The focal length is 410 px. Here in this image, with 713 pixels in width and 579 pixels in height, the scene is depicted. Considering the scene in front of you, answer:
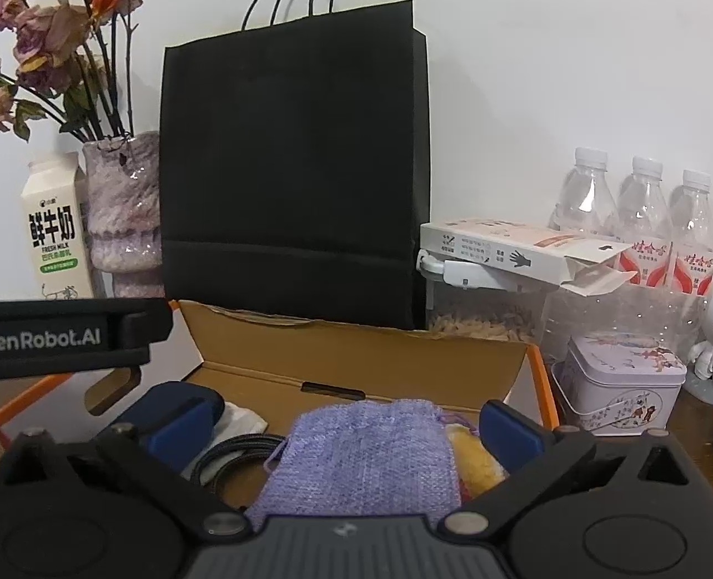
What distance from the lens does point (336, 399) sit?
0.345 meters

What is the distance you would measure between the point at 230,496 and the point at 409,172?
254 millimetres

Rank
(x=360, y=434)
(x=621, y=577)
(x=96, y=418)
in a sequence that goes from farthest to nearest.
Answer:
1. (x=96, y=418)
2. (x=360, y=434)
3. (x=621, y=577)

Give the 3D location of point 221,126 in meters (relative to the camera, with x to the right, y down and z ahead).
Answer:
(-0.117, -0.144, 0.328)

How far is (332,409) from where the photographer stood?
236 millimetres

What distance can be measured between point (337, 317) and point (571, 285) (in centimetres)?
18.7

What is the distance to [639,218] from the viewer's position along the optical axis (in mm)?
325

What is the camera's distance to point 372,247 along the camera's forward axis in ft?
1.039

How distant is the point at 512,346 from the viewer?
11.83 inches

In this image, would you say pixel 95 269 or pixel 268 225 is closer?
pixel 268 225

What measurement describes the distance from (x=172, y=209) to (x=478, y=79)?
1.058 ft

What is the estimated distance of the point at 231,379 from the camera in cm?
37.1

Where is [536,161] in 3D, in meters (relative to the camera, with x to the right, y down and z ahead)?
(0.176, -0.126, 0.365)

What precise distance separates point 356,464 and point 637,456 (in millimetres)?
130

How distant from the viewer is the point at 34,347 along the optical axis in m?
0.081

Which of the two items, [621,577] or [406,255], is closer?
[621,577]

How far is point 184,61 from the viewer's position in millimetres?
321
